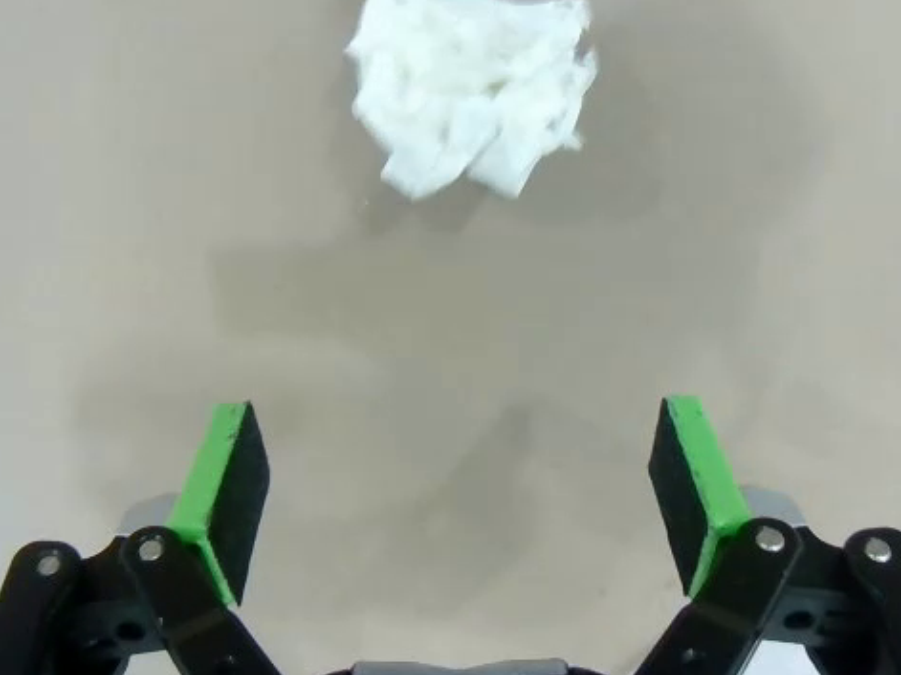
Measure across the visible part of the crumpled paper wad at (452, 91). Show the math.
Physical span ≈ 5.3 cm
Endpoints: (357, 81), (581, 105)
Apparent span = √((581 - 357)² + (105 - 81)²) = 225 px
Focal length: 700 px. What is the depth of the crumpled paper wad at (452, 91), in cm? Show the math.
Distance = focal length · physical span / apparent span = 700 · 5.3 / 225 = 16.5 cm
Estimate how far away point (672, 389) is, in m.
0.211
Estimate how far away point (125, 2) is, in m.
0.161
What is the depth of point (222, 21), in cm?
16.5
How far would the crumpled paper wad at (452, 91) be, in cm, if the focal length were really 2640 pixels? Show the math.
Distance = focal length · physical span / apparent span = 2640 · 5.3 / 225 = 62.2 cm
